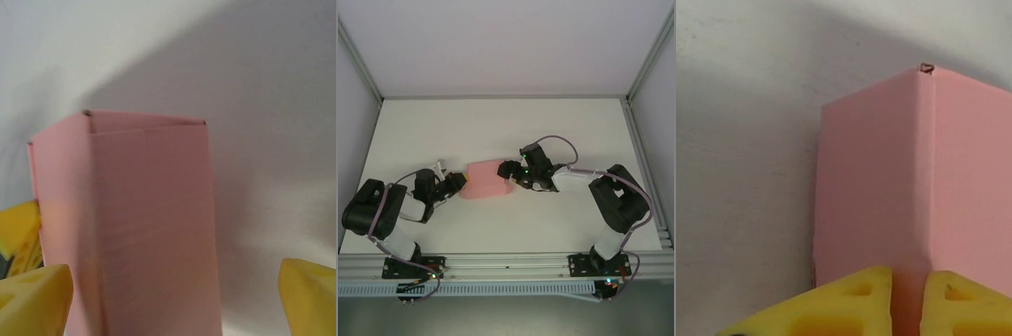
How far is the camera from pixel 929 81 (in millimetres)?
105

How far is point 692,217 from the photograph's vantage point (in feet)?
0.34

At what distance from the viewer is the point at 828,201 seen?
0.12m

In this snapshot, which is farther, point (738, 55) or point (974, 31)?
point (974, 31)

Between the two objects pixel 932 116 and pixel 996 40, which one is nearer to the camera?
pixel 932 116

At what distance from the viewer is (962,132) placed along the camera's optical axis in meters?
0.11

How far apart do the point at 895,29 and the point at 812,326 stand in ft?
0.42

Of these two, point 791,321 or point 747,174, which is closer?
point 791,321

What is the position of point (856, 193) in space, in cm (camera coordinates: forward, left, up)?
(11.5, -0.3, -0.6)

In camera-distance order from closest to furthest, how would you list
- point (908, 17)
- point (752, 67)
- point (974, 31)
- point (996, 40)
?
point (752, 67) → point (908, 17) → point (974, 31) → point (996, 40)

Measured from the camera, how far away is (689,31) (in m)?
0.11

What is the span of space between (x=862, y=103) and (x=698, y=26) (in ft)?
0.14

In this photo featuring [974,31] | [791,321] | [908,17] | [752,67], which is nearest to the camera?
[791,321]

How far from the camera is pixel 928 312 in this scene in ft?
0.24

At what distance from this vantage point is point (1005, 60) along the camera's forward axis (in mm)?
262

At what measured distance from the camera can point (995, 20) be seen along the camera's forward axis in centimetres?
25.7

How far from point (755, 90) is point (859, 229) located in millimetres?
44

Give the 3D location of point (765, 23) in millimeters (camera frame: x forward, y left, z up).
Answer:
(123, 21, 39)

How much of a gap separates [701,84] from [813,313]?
0.196ft

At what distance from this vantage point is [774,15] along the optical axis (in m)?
0.13

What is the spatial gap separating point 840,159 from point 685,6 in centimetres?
5.2

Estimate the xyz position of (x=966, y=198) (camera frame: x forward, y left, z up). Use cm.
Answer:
(10.9, -3.0, -0.8)

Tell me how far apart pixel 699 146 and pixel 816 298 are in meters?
0.05
